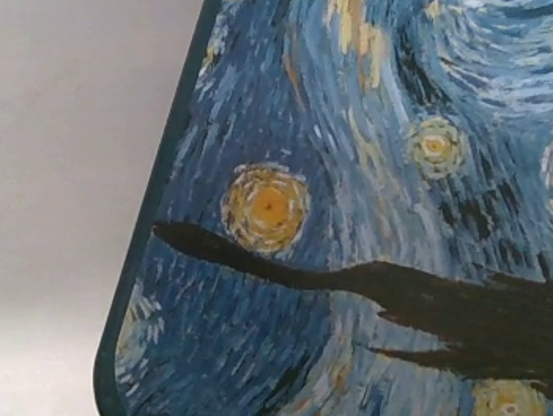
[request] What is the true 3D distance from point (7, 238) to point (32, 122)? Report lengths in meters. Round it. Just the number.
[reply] 0.03
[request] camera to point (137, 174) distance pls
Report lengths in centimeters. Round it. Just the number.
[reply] 16
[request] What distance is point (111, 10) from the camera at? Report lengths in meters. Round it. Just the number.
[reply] 0.17
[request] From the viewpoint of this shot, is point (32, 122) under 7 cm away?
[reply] no
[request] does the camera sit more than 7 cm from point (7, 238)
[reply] yes
